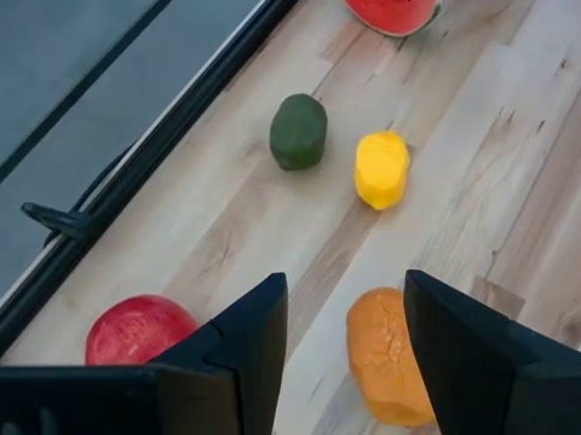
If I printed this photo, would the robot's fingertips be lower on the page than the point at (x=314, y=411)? No
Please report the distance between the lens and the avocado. 347 mm
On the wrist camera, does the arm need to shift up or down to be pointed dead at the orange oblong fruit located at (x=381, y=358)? Down
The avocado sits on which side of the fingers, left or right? Left
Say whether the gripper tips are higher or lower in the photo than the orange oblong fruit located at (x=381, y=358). Higher
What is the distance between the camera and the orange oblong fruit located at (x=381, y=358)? 253 mm
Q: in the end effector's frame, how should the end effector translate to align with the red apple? Left by 125 mm, then down by 105 mm
